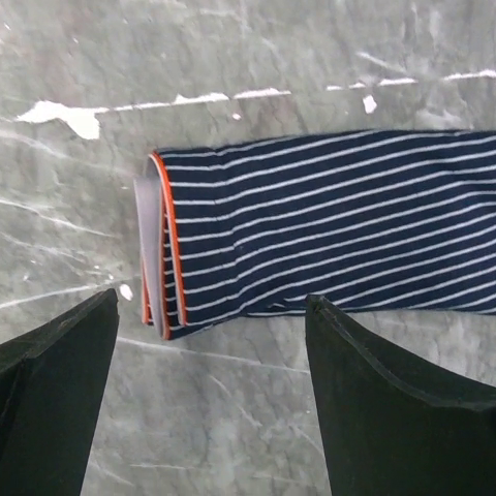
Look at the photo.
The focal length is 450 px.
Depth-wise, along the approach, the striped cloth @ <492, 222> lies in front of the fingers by 6.4 cm.
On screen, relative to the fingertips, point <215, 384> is lower.
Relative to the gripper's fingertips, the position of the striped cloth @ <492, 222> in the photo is higher.
